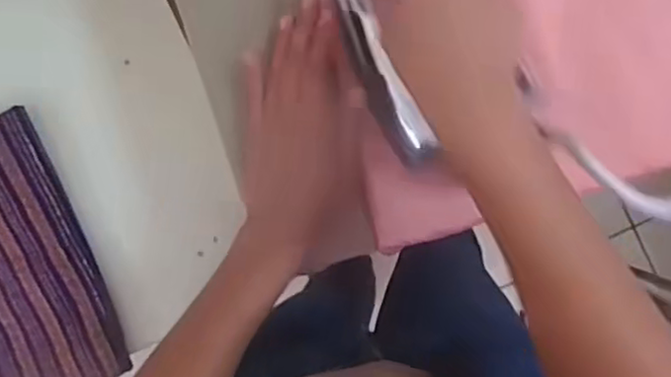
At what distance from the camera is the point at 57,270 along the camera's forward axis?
0.616 metres

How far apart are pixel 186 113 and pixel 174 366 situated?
12.15 inches

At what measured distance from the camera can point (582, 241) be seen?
34.7 centimetres

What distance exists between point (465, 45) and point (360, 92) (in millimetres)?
137

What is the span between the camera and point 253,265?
0.452 meters

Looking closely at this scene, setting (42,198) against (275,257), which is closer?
(275,257)

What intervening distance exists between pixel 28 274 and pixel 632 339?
512 mm

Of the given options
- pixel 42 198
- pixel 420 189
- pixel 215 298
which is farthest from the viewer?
pixel 42 198

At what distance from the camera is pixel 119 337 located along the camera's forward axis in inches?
25.07

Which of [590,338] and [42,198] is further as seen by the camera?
[42,198]

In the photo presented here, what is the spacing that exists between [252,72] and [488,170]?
19.5 cm

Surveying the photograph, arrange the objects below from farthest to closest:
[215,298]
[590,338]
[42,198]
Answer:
[42,198] > [215,298] > [590,338]

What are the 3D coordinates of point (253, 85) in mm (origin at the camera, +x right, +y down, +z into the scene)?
(-60, -75, 472)

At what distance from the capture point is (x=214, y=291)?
442 millimetres

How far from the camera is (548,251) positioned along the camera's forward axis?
1.153 feet

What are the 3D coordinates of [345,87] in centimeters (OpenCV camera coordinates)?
(0.6, -7.3, 47.6)

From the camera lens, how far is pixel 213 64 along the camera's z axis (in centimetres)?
49.1

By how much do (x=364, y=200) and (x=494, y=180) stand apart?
152 millimetres

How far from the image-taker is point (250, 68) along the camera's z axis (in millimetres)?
472

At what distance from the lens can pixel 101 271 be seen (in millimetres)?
634

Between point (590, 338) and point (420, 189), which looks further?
point (420, 189)

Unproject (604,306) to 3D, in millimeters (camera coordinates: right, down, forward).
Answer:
(131, 57, 339)

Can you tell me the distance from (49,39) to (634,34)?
0.606 metres
